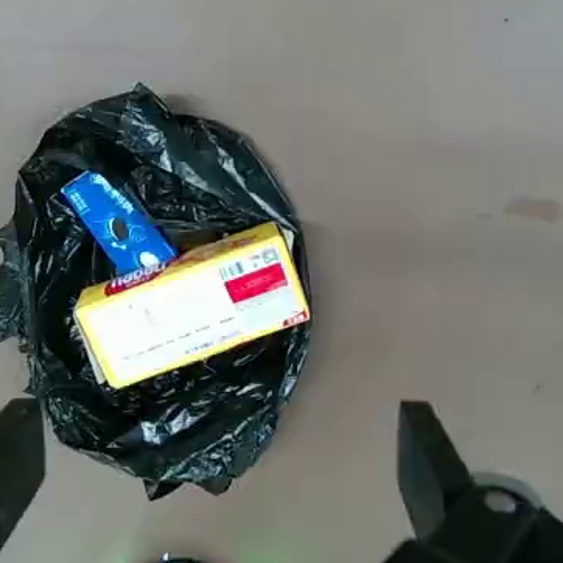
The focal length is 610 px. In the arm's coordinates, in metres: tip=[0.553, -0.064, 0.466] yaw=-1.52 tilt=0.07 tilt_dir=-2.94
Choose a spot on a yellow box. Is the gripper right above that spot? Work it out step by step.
Yellow box: pixel (196, 305)
Spot straight below the gripper: (250, 178)
Gap right in the picture ≈ -0.050 m
Gap up in the picture ≈ -0.110 m
Picture right, in the arm's axes = (cos(yaw), sin(yaw)) = (cos(-1.52), sin(-1.52)) = (0.051, -0.999)
Picture up, in the arm's axes = (-sin(yaw), cos(yaw)) = (0.999, 0.051)
Move = gap right * picture right + gap up * picture up = -0.050 * (0.051, -0.999) + (-0.110) * (0.999, 0.051) = (-0.112, 0.044) m
New position = tip + move = (0.553, -0.064) + (-0.112, 0.044) = (0.441, -0.020) m
Length of the move = sqrt((-0.112)^2 + 0.044^2) = 0.120 m
Lined up (within 0.02 m)? 0.120 >= 0.02, so no
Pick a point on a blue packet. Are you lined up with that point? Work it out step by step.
Blue packet: pixel (117, 220)
Spot straight below the gripper: (250, 178)
Gap right in the picture ≈ -0.123 m
Gap up in the picture ≈ -0.034 m
Picture right, in the arm's axes = (cos(yaw), sin(yaw)) = (cos(-1.52), sin(-1.52)) = (0.051, -0.999)
Picture up, in the arm's axes = (-sin(yaw), cos(yaw)) = (0.999, 0.051)
Move = gap right * picture right + gap up * picture up = -0.123 * (0.051, -0.999) + (-0.034) * (0.999, 0.051) = (-0.040, 0.121) m
New position = tip + move = (0.553, -0.064) + (-0.040, 0.121) = (0.513, 0.057) m
Length of the move = sqrt((-0.040)^2 + 0.121^2) = 0.127 m
Lined up (within 0.02 m)? 0.127 >= 0.02, so no
